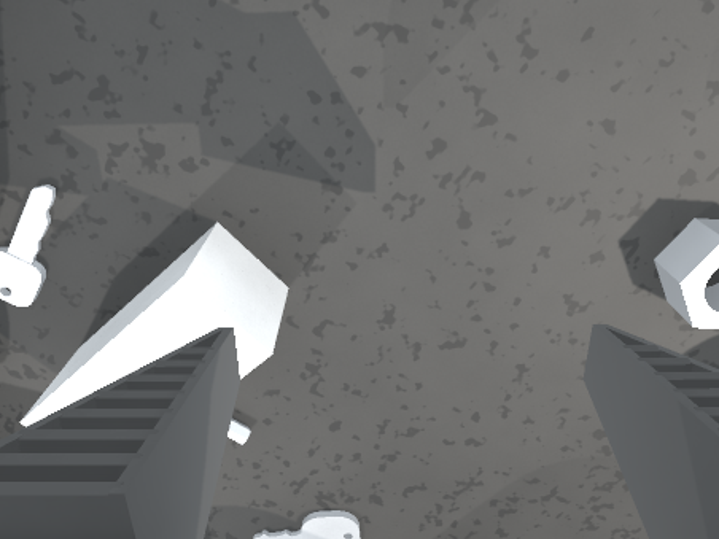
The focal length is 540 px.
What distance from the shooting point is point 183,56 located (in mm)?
157

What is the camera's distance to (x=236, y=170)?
0.17 meters

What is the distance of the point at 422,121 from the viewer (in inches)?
6.55

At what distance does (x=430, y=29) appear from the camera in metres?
0.15

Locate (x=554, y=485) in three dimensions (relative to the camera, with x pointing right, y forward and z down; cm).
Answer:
(8.2, 23.8, 9.1)

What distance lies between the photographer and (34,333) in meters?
0.20

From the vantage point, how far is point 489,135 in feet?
0.55

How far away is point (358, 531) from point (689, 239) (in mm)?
179

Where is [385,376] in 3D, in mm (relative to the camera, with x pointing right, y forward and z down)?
(10, 212, 40)

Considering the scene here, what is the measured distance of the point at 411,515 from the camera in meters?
0.25

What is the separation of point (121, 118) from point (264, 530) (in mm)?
186

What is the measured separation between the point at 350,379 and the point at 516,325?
0.07m

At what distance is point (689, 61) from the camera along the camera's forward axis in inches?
6.21
